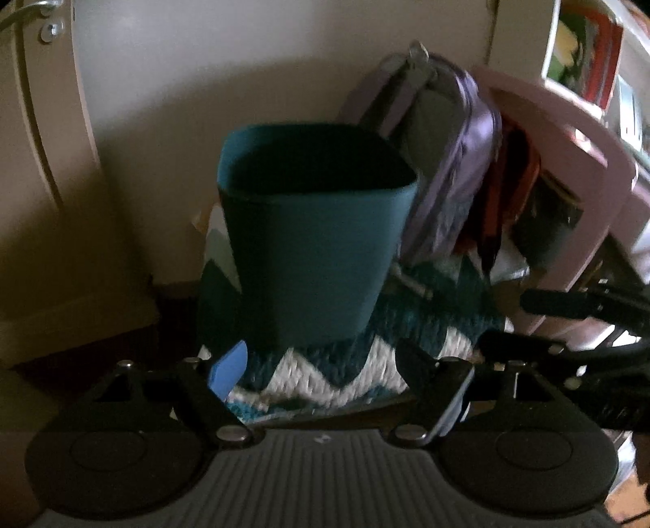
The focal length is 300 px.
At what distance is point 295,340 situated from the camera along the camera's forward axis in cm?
44.8

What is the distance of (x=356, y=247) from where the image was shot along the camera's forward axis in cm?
31.5

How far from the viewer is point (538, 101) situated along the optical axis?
41.8 centimetres

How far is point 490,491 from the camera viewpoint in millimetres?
38

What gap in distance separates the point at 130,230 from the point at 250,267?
62.5 centimetres

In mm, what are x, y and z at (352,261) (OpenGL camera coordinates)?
(36, 7, -332)

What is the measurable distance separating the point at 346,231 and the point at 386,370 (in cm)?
28.1

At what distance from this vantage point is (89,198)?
53.9 centimetres

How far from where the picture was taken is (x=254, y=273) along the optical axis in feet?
1.096

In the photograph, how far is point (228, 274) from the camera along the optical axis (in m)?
0.570

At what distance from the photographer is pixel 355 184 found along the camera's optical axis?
1.538ft

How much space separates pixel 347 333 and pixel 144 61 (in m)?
0.673

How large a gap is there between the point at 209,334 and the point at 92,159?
458 mm

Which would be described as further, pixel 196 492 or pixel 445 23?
pixel 445 23

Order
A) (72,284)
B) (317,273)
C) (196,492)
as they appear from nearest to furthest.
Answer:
1. (196,492)
2. (317,273)
3. (72,284)

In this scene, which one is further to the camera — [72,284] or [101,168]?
[72,284]

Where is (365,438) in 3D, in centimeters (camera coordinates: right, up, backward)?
(1.0, -3.8, -6.0)

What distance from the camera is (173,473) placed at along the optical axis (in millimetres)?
45

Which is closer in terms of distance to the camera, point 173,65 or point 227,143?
point 227,143

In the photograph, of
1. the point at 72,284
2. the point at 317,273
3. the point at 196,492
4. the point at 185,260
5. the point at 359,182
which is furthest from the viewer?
the point at 185,260

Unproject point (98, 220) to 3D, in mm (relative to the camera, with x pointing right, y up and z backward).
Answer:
(-528, 115, -588)

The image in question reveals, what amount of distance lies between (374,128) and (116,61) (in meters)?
0.573

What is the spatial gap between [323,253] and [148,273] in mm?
783
